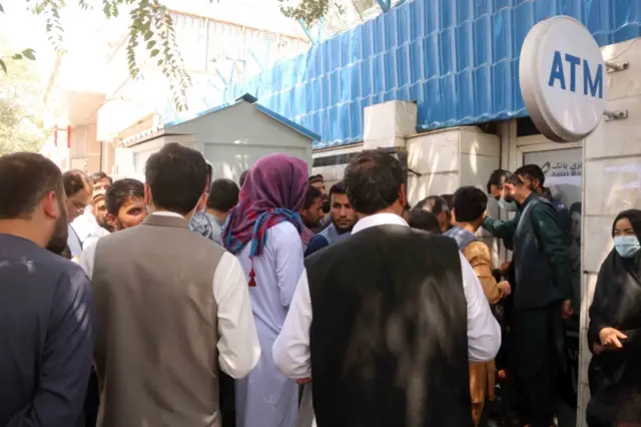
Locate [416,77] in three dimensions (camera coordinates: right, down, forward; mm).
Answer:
(1067, -1514, 6188)

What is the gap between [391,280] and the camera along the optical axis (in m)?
1.90

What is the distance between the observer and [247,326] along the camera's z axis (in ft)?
6.61

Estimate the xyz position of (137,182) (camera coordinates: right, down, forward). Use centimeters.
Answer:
(-114, -19, 346)

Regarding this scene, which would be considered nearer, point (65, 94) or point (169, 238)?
point (169, 238)

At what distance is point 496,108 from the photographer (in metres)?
5.25

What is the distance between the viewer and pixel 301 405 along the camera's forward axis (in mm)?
2316

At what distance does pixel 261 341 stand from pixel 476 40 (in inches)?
157

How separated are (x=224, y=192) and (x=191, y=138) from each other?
1670 millimetres

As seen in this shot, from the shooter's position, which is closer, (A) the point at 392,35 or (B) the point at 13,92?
(A) the point at 392,35

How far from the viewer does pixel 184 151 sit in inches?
83.1

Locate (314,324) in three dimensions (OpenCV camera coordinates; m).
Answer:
(-0.02, 0.39, 1.95)

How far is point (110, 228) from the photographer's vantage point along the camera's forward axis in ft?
12.6

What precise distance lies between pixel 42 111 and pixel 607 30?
27015mm

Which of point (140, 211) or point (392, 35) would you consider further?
point (392, 35)

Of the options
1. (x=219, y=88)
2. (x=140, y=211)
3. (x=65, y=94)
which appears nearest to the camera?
(x=140, y=211)

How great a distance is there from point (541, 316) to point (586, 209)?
0.89 m

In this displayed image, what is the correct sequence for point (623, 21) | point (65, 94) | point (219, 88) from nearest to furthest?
point (623, 21)
point (219, 88)
point (65, 94)

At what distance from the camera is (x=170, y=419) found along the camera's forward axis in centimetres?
190

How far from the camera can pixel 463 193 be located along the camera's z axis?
3938mm

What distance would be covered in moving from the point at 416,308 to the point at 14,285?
1.25 meters

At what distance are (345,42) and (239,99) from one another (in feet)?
7.34

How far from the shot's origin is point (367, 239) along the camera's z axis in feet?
6.35
